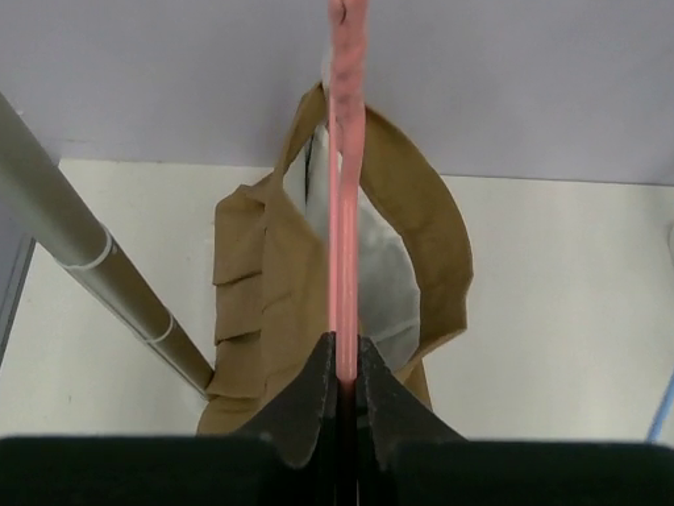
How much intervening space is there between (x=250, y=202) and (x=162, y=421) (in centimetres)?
24.3

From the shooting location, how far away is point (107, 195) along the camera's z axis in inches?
24.05

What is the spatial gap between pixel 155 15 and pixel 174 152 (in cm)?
19.8

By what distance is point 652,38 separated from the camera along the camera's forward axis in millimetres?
420

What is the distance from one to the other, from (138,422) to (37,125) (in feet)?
1.11

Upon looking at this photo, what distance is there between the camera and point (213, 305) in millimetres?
549

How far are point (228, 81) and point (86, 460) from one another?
0.50 metres

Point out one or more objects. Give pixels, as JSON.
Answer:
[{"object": "thin pink hanger", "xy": [350, 154]}]

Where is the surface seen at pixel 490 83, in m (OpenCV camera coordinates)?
(0.143, -0.158, 0.479)

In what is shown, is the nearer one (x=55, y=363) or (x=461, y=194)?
(x=55, y=363)

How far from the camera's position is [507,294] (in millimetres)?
562

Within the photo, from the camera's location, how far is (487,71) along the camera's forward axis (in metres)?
0.47

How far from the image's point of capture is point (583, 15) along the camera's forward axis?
1.323 feet

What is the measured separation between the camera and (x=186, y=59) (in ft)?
1.55

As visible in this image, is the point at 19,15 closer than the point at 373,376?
No

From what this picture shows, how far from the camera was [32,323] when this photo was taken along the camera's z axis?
21.57 inches

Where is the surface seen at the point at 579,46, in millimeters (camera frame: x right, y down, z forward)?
(206, -175, 432)

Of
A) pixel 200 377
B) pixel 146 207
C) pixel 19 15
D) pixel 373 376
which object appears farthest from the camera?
pixel 146 207
